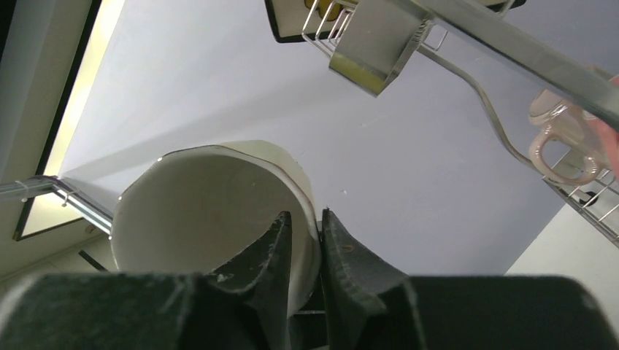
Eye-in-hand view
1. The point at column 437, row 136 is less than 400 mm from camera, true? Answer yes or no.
No.
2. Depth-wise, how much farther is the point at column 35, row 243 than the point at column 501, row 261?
1802 mm.
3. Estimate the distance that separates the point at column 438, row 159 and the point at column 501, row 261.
228 mm.
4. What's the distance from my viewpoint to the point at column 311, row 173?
642 mm.
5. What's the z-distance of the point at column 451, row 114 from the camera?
569 mm.
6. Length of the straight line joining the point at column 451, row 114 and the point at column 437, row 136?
46 mm.
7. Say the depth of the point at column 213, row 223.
175 mm.
